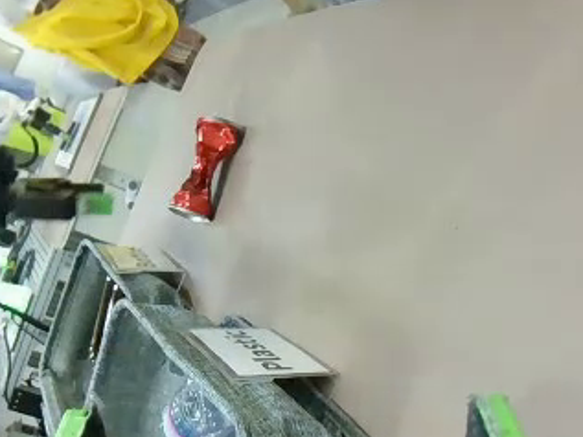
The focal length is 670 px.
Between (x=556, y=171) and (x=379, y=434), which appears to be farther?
(x=379, y=434)

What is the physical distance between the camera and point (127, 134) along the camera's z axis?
2.291 meters

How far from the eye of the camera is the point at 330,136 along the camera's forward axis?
0.615 m

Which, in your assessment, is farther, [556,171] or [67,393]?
[67,393]

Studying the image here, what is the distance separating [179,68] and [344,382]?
2216 mm

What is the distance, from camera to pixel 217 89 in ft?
3.048

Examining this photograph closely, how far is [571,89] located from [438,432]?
0.738ft

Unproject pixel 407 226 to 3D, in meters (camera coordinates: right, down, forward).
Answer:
(0.083, 0.006, 0.474)

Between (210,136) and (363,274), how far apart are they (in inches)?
13.44

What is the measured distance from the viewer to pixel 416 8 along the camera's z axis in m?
0.567

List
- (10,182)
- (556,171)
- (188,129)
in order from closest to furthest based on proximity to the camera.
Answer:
(556,171), (10,182), (188,129)

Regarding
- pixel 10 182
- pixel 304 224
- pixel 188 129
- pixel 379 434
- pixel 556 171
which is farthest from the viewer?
pixel 188 129

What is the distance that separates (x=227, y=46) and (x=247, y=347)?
58.8 cm

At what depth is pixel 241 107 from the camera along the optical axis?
82.3 centimetres

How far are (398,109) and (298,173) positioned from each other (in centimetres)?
13.7

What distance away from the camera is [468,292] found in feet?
1.313

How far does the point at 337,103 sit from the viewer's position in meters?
0.625

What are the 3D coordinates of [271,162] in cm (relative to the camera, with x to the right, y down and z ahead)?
(-2.1, -5.9, 70.0)

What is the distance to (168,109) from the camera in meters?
2.348

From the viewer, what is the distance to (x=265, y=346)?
0.518m

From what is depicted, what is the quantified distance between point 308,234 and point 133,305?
16.3 cm

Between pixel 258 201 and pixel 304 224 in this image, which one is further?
pixel 258 201

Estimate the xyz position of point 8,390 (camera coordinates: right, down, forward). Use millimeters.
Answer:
(-1029, 622, 2224)
